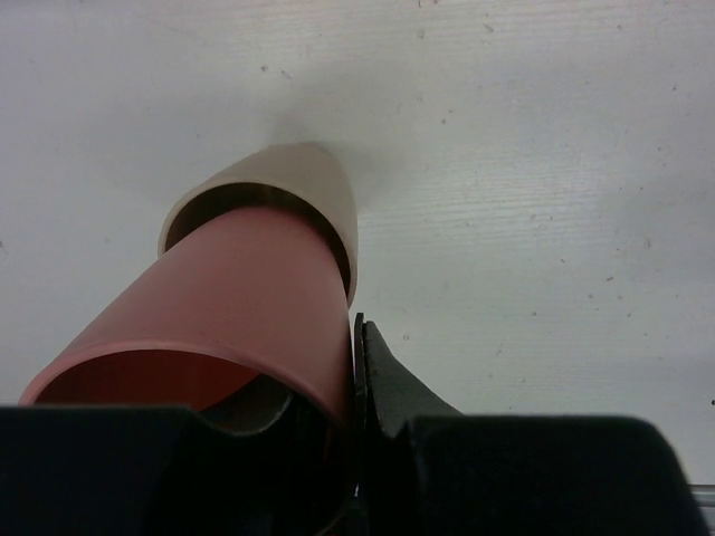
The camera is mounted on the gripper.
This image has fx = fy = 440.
deeper of the point at <158, 309> and the point at <601, 155> - The point at <601, 155>.
depth reading for the point at <457, 269> - 27.8 cm.
the point at <506, 211> camera depth - 25.9 cm.
deeper object, the point at <483, 136> vs the point at <266, 259> - The point at <483, 136>.
sensor-to-point at <79, 36> distance - 23.3 cm.
